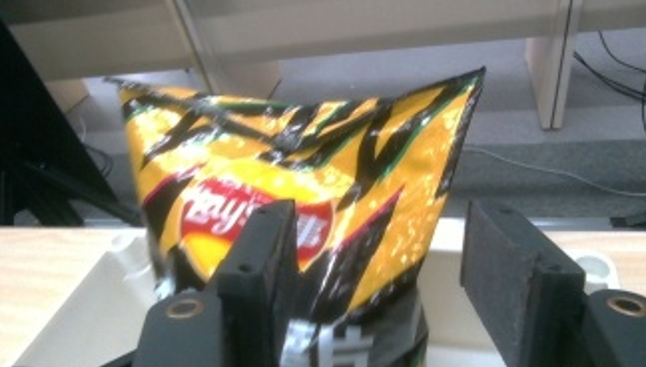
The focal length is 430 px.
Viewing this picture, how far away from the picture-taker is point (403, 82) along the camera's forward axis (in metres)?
1.897

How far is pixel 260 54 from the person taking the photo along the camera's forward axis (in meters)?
1.507

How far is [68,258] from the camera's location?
41.5 cm

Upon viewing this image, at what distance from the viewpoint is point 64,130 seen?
1.238 m

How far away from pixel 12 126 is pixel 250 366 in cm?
147.1

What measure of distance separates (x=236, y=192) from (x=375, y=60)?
2050 millimetres

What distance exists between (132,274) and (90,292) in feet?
0.096

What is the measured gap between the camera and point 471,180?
1.327 meters

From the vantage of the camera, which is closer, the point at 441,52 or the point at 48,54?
the point at 48,54

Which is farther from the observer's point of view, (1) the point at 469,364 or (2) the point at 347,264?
(1) the point at 469,364

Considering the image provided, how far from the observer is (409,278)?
138mm

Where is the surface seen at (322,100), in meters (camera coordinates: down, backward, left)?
(-0.357, -1.904, 0.001)

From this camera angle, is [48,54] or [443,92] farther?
[48,54]

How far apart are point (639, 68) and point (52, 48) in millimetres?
2188

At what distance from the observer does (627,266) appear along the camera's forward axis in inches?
11.00

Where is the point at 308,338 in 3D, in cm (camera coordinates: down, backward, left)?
(5.2, -14.5, 0.5)

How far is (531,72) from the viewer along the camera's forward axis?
5.601 ft

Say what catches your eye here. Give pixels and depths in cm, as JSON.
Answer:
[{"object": "bag", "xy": [320, 182], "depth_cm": 17.6}]
